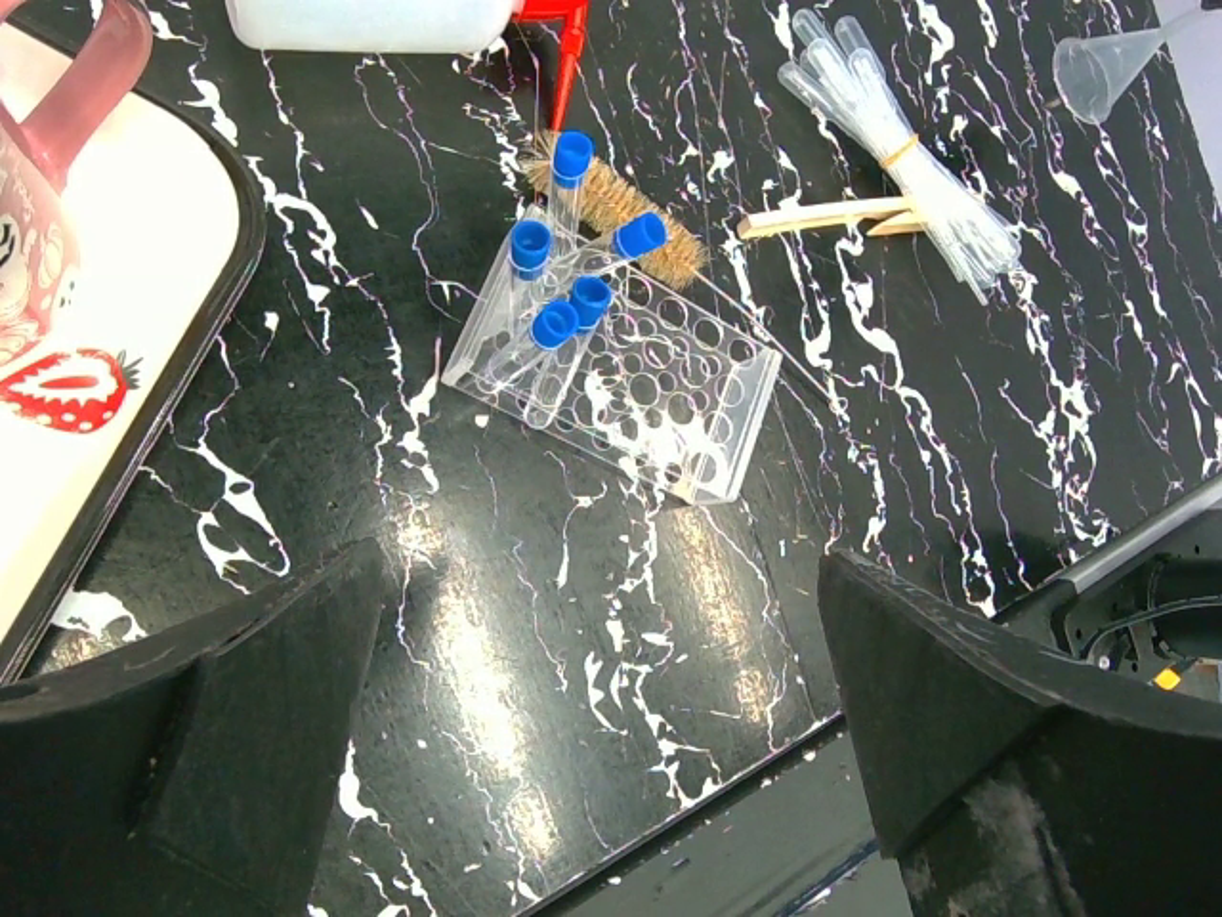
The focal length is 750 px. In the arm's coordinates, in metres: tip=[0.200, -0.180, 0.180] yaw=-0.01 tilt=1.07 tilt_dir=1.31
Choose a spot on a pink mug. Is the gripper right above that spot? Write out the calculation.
Pink mug: pixel (41, 253)
Where the gripper would land: (433, 569)
Error right in the image ≈ -0.129 m
Error up in the image ≈ 0.089 m
Image right, in the arm's axes = (cos(yaw), sin(yaw)) = (cos(-0.01), sin(-0.01)) = (1.000, -0.010)
Image up, in the arm's axes = (-sin(yaw), cos(yaw)) = (0.010, 1.000)
Move = error right × image right + error up × image up = -0.129 × (1.000, -0.010) + 0.089 × (0.010, 1.000) = (-0.128, 0.090) m
Goal = tip + move = (0.200, -0.180) + (-0.128, 0.090) = (0.072, -0.090) m
Length of the move = √((-0.128)² + 0.090²) = 0.156 m
Lined up (within 0.02 m)? 0.156 ≥ 0.02, so no
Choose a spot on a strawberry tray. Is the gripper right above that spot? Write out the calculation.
Strawberry tray: pixel (163, 205)
Where the gripper would land: (433, 569)
Error right in the image ≈ -0.106 m
Error up in the image ≈ 0.128 m
Image right, in the arm's axes = (cos(yaw), sin(yaw)) = (cos(-0.01), sin(-0.01)) = (1.000, -0.010)
Image up, in the arm's axes = (-sin(yaw), cos(yaw)) = (0.010, 1.000)
Move = error right × image right + error up × image up = -0.106 × (1.000, -0.010) + 0.128 × (0.010, 1.000) = (-0.105, 0.129) m
Goal = tip + move = (0.200, -0.180) + (-0.105, 0.129) = (0.095, -0.051) m
Length of the move = √((-0.105)² + 0.129²) = 0.166 m
Lined up (within 0.02 m)? 0.166 ≥ 0.02, so no
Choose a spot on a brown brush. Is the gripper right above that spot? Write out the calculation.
Brown brush: pixel (613, 201)
Where the gripper would land: (433, 569)
Error right in the image ≈ 0.068 m
Error up in the image ≈ 0.165 m
Image right, in the arm's axes = (cos(yaw), sin(yaw)) = (cos(-0.01), sin(-0.01)) = (1.000, -0.010)
Image up, in the arm's axes = (-sin(yaw), cos(yaw)) = (0.010, 1.000)
Move = error right × image right + error up × image up = 0.068 × (1.000, -0.010) + 0.165 × (0.010, 1.000) = (0.070, 0.164) m
Goal = tip + move = (0.200, -0.180) + (0.070, 0.164) = (0.270, -0.016) m
Length of the move = √(0.070² + 0.164²) = 0.178 m
Lined up (within 0.02 m)? 0.178 ≥ 0.02, so no
